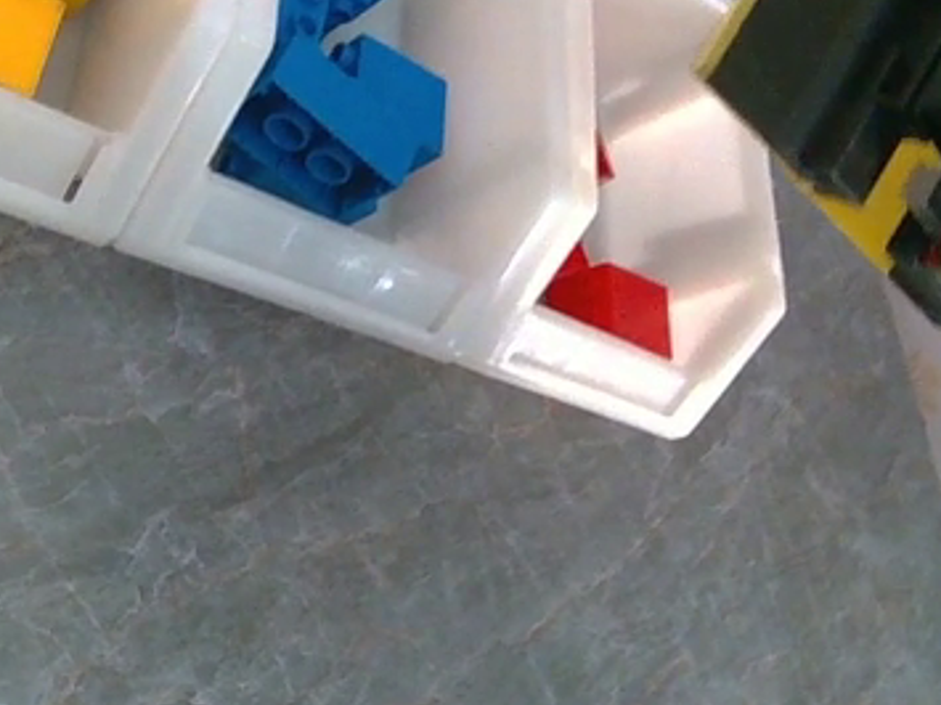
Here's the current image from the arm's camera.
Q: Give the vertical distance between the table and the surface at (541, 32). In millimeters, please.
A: 75 millimeters
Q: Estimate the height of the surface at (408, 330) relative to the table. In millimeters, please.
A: 33 millimeters
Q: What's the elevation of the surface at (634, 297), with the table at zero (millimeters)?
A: 34 millimeters
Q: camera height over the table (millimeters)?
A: 267 millimeters
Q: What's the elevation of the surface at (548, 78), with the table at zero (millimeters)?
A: 77 millimeters
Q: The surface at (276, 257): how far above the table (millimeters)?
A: 39 millimeters
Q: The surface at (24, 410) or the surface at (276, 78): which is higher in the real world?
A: the surface at (276, 78)
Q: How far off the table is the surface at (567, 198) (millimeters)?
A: 80 millimeters
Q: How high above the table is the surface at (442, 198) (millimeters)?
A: 30 millimeters
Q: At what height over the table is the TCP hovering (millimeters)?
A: 193 millimeters
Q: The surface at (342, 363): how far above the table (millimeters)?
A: 0 millimeters
